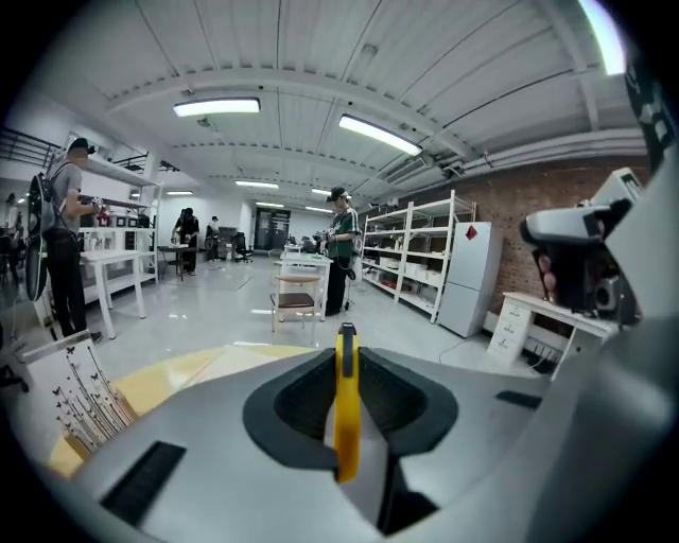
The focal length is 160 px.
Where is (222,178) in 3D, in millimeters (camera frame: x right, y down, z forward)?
(-3670, -2883, 3876)

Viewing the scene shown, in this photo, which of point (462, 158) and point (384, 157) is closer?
point (462, 158)

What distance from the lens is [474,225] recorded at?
1699mm

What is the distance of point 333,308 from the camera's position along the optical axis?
222.9 centimetres

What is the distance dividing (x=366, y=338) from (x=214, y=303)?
2130 mm

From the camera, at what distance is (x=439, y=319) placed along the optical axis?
2177 mm

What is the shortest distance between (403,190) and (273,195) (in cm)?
394.6

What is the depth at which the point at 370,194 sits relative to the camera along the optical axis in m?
4.781

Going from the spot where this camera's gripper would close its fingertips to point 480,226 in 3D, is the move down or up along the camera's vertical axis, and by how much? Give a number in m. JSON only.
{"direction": "up", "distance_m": 0.633}

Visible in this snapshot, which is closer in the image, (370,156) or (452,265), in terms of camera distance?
(452,265)

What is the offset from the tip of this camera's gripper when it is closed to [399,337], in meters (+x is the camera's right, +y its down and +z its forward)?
(0.705, 0.757, 1.706)

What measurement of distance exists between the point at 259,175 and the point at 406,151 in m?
4.085

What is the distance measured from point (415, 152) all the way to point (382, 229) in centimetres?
271.4

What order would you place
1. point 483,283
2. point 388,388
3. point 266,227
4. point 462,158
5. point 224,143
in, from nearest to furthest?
point 388,388 → point 483,283 → point 462,158 → point 224,143 → point 266,227

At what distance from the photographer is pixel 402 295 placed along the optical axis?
10.178 feet

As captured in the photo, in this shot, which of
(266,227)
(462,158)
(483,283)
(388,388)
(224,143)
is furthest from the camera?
(266,227)

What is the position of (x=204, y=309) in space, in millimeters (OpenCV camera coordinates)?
(-1814, 498, 1721)

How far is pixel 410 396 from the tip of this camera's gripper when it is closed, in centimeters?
5.8

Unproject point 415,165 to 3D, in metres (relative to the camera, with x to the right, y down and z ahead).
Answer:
(1.413, -2.018, 2.569)

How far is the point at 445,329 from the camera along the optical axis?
2.071 m

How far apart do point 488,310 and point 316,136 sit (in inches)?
159.49

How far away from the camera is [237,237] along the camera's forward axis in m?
4.855

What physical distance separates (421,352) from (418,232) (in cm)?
222.3

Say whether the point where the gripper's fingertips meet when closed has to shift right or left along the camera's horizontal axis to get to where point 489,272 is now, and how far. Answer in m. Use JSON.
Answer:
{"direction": "right", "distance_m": 1.927}

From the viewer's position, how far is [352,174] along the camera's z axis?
12.243ft

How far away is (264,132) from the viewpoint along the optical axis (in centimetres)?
218.6

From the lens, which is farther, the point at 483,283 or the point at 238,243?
the point at 238,243
